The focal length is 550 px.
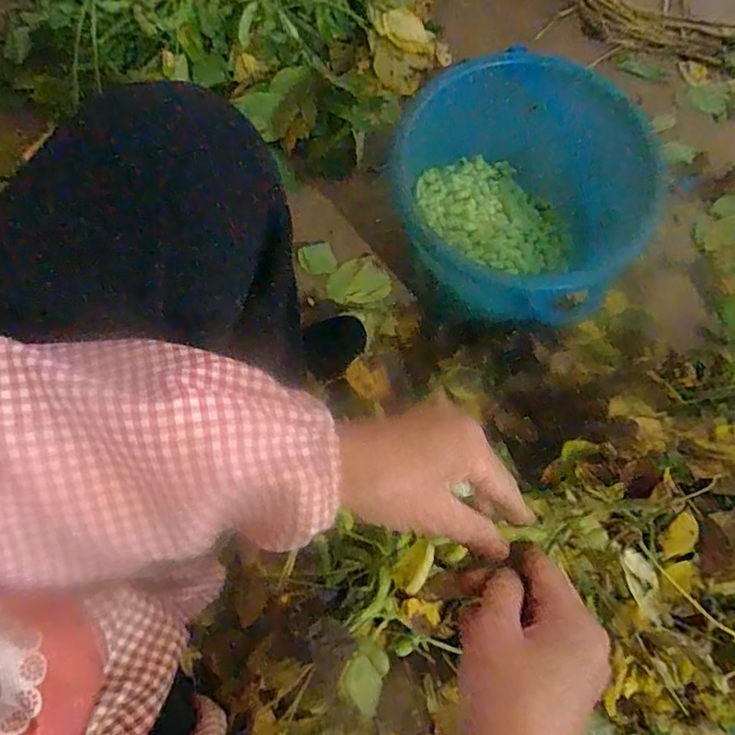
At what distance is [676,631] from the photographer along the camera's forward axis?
1.458 ft

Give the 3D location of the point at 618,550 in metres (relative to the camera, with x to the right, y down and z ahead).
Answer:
(0.216, 0.157, 0.469)

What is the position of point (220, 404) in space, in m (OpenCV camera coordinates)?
(-0.061, 0.015, 0.225)

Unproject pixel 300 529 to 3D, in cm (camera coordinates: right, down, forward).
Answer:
(-3.0, 7.2, 24.2)

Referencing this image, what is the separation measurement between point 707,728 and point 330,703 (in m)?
0.306

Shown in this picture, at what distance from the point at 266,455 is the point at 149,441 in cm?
4.7

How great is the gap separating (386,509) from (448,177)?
1.539 ft

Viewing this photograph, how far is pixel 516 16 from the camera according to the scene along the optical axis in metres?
0.826

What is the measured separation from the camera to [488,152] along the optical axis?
25.26 inches

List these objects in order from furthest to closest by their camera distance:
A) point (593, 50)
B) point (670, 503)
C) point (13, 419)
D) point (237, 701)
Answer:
point (593, 50)
point (670, 503)
point (237, 701)
point (13, 419)

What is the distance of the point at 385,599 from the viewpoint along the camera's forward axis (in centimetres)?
45.2

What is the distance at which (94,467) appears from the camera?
0.231m

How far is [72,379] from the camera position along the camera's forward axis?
21.9 cm

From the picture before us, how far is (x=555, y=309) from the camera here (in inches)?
21.29

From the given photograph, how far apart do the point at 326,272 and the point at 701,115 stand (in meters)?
0.597

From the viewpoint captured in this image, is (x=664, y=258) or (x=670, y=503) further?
(x=664, y=258)

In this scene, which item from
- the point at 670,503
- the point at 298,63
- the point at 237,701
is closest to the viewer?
the point at 237,701

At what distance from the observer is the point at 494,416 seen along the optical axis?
1.947ft

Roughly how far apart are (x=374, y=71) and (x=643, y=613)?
0.734m

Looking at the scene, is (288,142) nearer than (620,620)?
No

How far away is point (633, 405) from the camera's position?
545 millimetres

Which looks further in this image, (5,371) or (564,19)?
(564,19)

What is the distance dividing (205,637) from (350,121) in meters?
0.631
